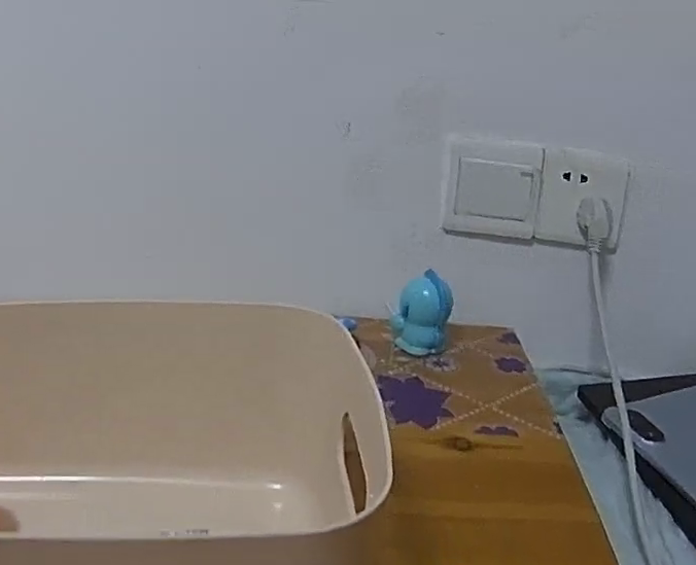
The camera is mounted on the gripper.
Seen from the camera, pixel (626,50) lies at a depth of 642 millimetres.
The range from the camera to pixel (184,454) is 438 millimetres.
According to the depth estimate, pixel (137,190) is 673 millimetres from the camera.
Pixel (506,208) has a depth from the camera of 688 millimetres.
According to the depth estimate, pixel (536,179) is 679 millimetres from the camera.
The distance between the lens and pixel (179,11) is 618 millimetres.
